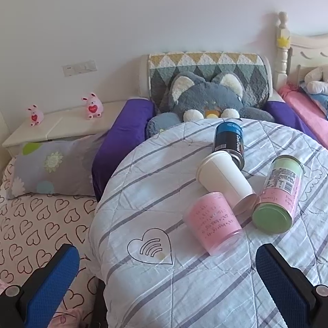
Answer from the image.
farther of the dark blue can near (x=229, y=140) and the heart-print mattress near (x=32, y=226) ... the heart-print mattress
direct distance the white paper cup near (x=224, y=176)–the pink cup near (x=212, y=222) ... 8.9 cm
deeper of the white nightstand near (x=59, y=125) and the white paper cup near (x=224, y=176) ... the white nightstand
